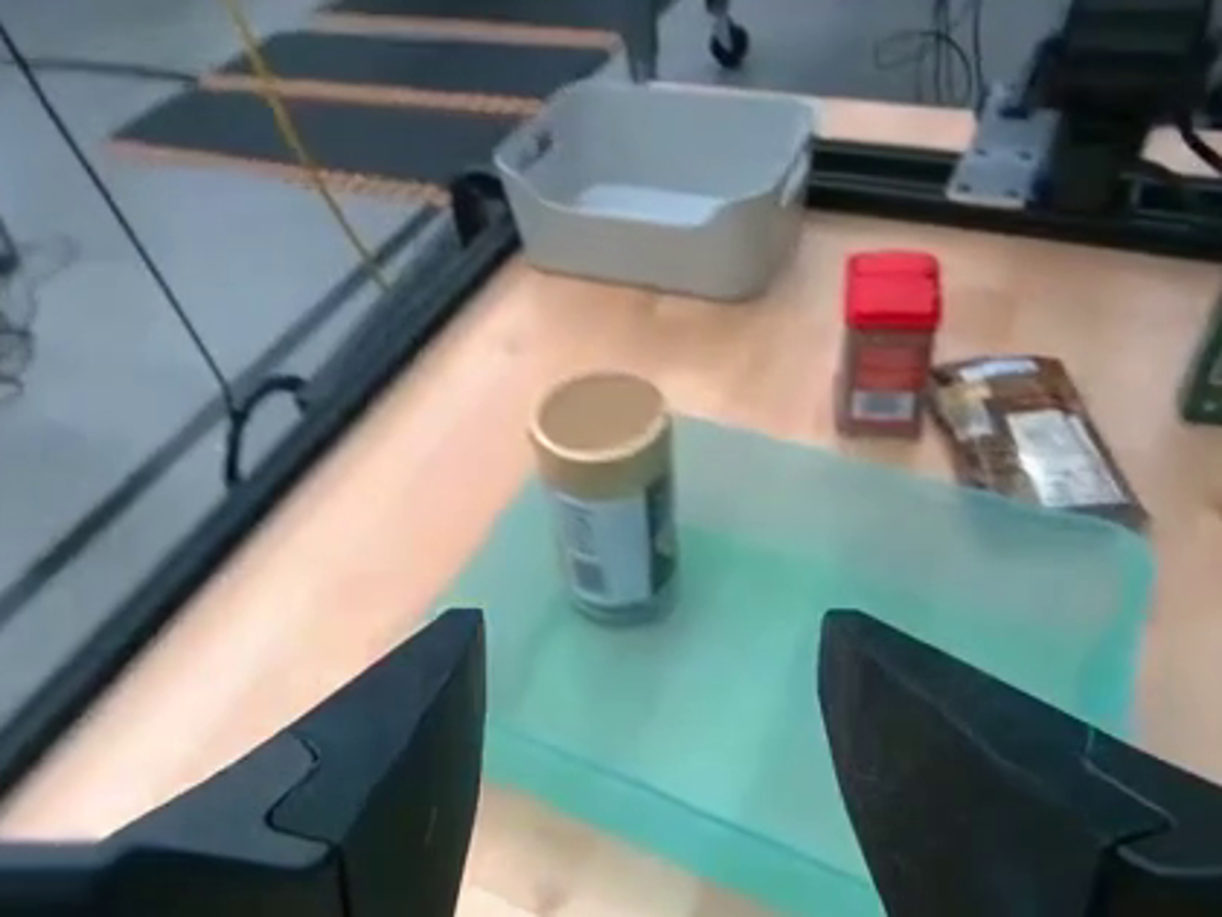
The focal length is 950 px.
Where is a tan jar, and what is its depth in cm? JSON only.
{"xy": [600, 493], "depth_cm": 38.5}
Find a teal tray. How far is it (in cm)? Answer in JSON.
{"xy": [990, 598], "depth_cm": 42.3}
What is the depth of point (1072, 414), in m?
0.502
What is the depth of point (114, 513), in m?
1.799
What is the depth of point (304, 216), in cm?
253.5
